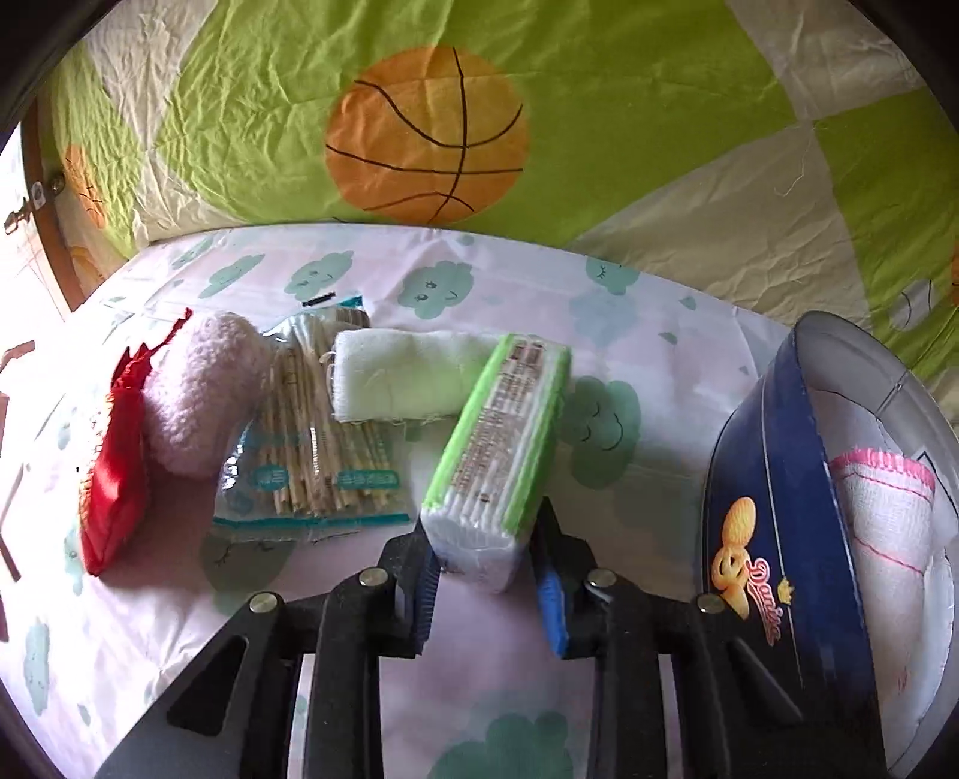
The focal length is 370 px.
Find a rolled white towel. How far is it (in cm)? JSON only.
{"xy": [395, 378], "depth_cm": 12.4}
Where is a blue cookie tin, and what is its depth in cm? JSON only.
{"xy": [779, 528], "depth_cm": 7.8}
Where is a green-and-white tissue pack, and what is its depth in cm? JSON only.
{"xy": [497, 443], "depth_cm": 9.0}
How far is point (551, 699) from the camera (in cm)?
8.9
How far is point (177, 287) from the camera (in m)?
0.23
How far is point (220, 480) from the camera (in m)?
0.11
